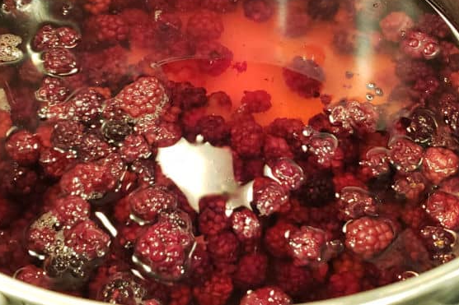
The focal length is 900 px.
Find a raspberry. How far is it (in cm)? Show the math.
Position in the image: (164, 251)
Endpoints: (161, 279), (166, 221)
Size in the image = √((166 - 161)² + (279 - 221)²) = 58 px
Physical size ≈ 2.0 cm
Distance from the camera = focal length · physical size / size in the image = 900 · 2.0 / 58 = 31.0 cm
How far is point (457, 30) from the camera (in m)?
0.389
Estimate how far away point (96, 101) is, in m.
0.346
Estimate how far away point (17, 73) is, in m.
0.358
